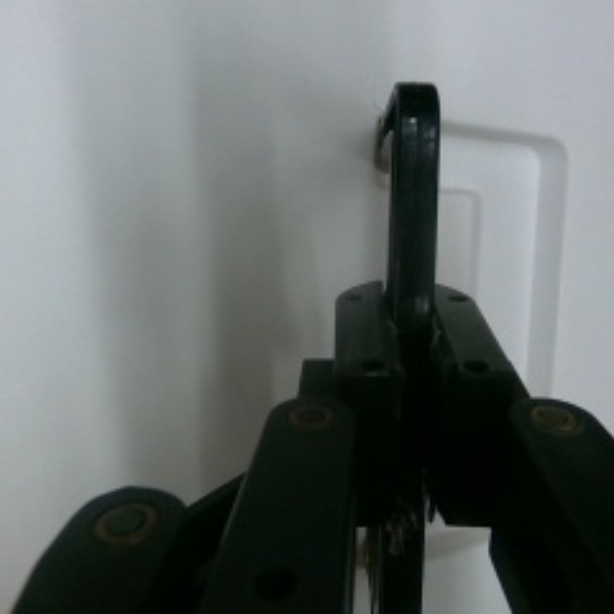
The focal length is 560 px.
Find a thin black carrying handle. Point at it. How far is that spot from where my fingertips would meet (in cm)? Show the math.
Where the fingertips would meet: pixel (388, 338), depth ≈ 11.2 cm
Thin black carrying handle: pixel (410, 116), depth ≈ 8.7 cm
Forward = object depth - fingertip depth = 8.7 - 11.2 = -2.5 cm
Right of the fingertips ≈ 0.2 cm
Down from the fingertips ≈ -3.6 cm
Straight-line distance = √(forward² + right² + down²) = √((-2.5)² + 0.2² + (-3.6)²) = 4.4 cm
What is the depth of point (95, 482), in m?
0.164
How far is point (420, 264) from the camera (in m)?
0.091
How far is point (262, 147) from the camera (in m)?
0.171
